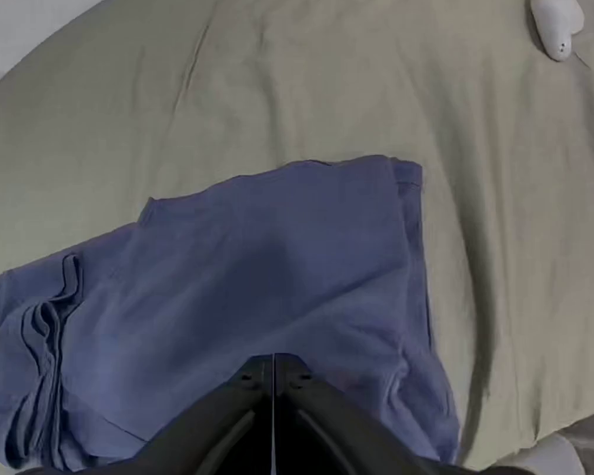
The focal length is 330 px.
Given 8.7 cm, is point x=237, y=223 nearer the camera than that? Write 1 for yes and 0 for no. 0
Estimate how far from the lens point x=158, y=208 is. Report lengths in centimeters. 24 cm.
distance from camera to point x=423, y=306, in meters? 0.16 m.
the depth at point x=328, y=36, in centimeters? 29 cm.
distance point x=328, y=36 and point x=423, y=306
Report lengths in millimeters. 271 mm.
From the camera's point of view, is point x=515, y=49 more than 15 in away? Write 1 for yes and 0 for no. 0
